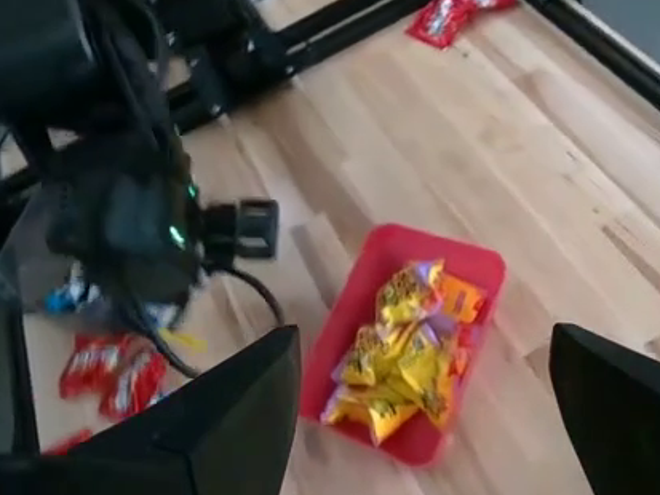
Q: To pick up the candy at (411, 291), how wide is it across in m? Return JSON.
A: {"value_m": 0.061}
Q: How far is the candy at (411, 291) from me, looking through this camera in m? Return JSON.
A: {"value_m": 0.457}
